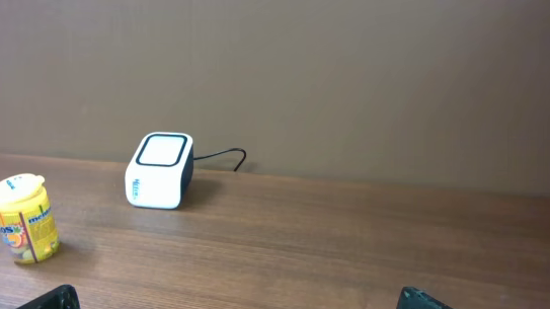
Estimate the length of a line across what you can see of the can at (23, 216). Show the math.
Actual size ≈ 10.4 cm
Edge pixels: (13, 177), (35, 261)
Apparent size = √((35 - 13)² + (261 - 177)²) = 87 px
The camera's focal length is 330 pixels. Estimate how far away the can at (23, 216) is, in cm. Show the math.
Depth = focal length · actual size / apparent size = 330 · 10.4 / 87 = 39.4 cm
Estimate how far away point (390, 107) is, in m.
0.564
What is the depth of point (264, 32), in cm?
55.1
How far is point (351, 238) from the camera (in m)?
0.453
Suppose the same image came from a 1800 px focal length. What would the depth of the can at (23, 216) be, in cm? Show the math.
Depth = focal length · actual size / apparent size = 1800 · 10.4 / 87 = 215.2 cm
